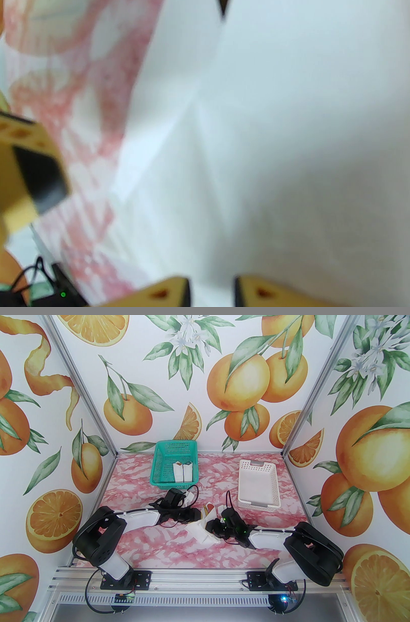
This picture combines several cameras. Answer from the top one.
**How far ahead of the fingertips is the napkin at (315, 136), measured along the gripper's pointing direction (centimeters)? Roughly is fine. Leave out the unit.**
1

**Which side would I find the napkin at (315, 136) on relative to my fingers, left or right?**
right

